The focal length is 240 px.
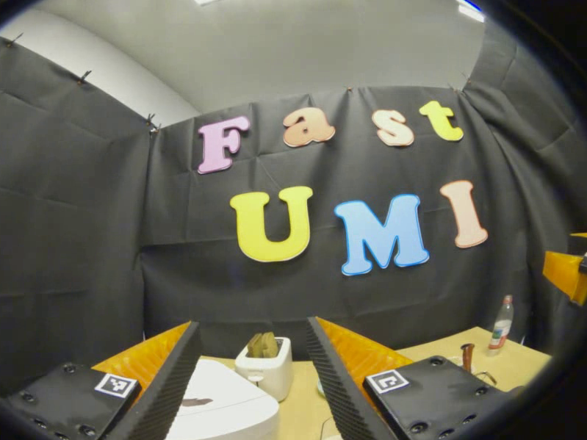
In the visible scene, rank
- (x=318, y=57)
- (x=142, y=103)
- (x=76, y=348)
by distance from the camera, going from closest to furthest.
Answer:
(x=76, y=348)
(x=142, y=103)
(x=318, y=57)

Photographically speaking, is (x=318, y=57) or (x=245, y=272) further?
(x=318, y=57)

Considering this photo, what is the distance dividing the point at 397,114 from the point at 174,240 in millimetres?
1364

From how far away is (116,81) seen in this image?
4.406 feet

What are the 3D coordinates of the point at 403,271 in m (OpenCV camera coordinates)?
(0.443, 0.224, 0.837)

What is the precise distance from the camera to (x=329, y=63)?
2142 mm

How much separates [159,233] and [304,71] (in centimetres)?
257.2

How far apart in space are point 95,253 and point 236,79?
8.788ft

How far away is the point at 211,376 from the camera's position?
14.88 inches

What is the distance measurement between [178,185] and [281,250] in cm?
68.4

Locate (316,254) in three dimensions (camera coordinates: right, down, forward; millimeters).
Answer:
(94, 155, 925)

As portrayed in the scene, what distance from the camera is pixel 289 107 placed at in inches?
46.26

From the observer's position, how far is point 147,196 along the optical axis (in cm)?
113.2

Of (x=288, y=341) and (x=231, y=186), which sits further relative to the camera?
(x=231, y=186)

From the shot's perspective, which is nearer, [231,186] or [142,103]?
[231,186]

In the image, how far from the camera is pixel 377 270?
0.861m

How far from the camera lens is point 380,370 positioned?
0.080 m

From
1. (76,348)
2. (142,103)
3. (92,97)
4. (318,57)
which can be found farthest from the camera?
(318,57)

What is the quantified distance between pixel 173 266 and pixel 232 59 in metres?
2.540

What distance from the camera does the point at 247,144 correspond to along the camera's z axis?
3.747 ft

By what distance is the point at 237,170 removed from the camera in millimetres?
1101

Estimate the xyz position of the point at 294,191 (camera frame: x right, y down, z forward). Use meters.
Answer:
(0.009, -0.141, 1.019)

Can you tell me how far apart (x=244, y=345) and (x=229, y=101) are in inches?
124.27
